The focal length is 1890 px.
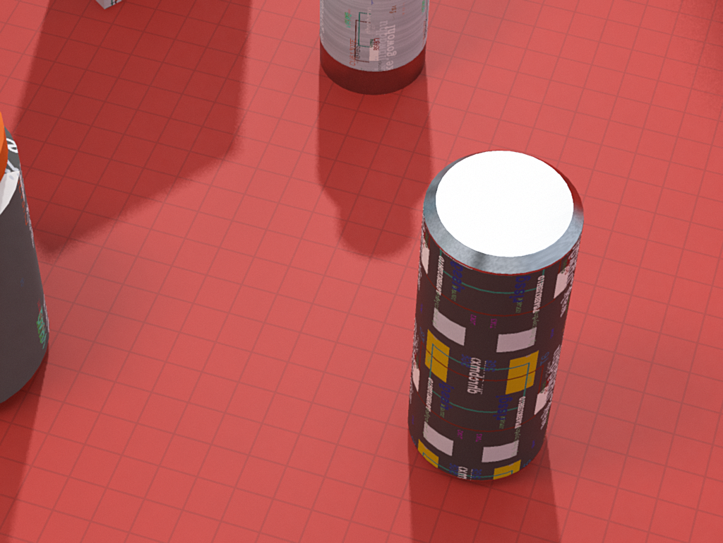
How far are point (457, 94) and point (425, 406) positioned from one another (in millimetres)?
195

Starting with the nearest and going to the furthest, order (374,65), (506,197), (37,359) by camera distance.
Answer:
1. (506,197)
2. (37,359)
3. (374,65)

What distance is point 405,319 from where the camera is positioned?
758mm

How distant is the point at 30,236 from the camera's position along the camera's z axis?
0.69m

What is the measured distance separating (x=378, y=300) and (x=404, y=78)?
0.12 meters

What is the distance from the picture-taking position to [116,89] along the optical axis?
2.730 ft

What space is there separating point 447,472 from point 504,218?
0.13 meters

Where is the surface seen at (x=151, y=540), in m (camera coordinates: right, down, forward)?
(-0.077, 0.098, 0.694)

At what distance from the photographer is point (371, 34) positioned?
80.4 cm

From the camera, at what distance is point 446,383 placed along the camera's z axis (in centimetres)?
66.6

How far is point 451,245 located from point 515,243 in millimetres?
20

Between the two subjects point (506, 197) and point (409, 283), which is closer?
point (506, 197)

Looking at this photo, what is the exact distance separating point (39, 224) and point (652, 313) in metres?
0.25

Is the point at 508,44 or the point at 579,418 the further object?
the point at 508,44

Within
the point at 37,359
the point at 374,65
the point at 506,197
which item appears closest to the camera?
the point at 506,197

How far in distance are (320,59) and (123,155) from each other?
0.330ft

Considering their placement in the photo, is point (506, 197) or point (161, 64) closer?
point (506, 197)

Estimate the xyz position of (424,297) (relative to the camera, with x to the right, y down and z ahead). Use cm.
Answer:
(2.2, 0.9, 64.5)

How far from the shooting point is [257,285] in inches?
30.20

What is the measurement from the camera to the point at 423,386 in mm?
680

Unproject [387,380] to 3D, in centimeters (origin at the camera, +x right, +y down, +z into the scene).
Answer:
(1.0, 4.3, 74.0)

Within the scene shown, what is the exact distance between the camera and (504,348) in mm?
640

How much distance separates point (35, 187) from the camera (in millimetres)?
797
